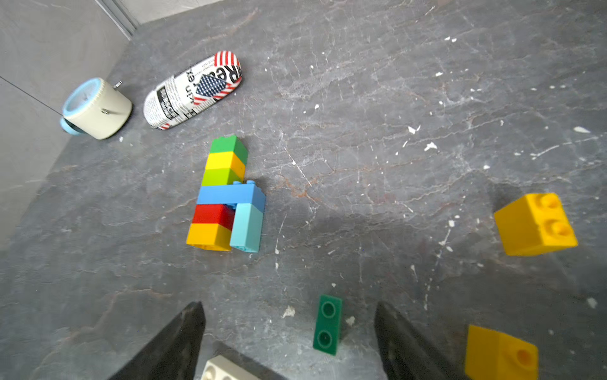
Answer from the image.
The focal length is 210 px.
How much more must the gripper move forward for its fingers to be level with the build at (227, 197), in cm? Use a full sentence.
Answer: The gripper's remaining advance to be level with the build at (227, 197) is 12.3 cm.
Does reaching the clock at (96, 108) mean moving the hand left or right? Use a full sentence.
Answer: With respect to the fingers, the clock at (96, 108) is located on the left.
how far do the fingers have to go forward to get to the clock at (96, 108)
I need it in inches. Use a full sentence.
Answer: The gripper's remaining advance to be level with the clock at (96, 108) is 10.9 in.
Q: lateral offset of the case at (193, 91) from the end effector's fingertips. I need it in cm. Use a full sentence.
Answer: Lining my fingers up with the case at (193, 91) takes a sideways move of 13.9 cm left.
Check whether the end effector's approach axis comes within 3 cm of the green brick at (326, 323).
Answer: Nope.
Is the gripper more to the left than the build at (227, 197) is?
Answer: Nope.
